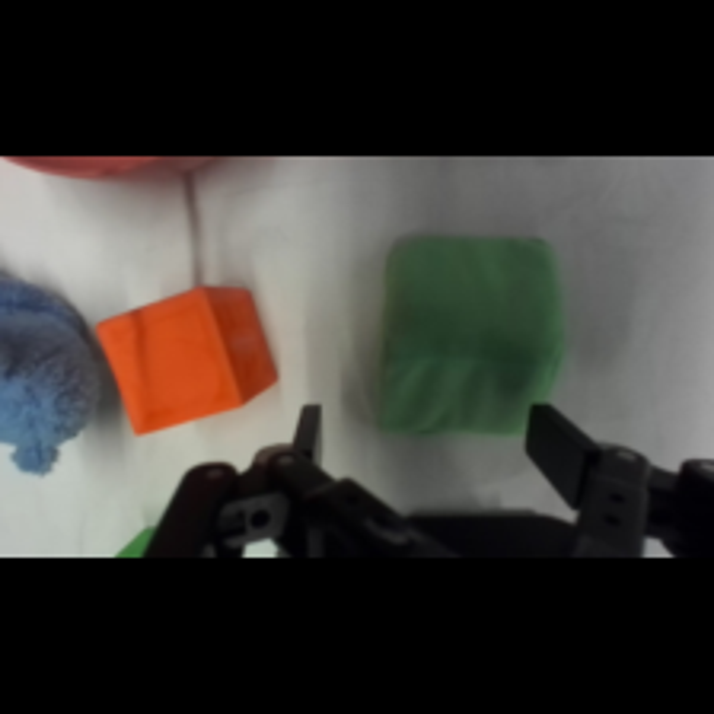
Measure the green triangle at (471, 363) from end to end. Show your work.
Actual size ≈ 9.0 cm
Endpoints: (471, 237), (471, 431)
Size in the image = 431 - 237 = 194 px
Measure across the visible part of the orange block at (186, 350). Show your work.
Actual size ≈ 5.5 cm
Endpoints: (169, 299), (209, 417)
Size in the image = √((209 - 169)² + (417 - 299)²) = 125 px
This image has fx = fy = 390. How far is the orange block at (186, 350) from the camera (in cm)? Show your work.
Distance = focal length × actual size / size in the image = 390 × 5.5 / 125 = 17.2 cm
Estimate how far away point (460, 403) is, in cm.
17.1
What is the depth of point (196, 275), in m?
0.217
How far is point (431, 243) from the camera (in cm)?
17.9
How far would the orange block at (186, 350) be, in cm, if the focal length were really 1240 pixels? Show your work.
Distance = focal length × actual size / size in the image = 1240 × 5.5 / 125 = 54.6 cm
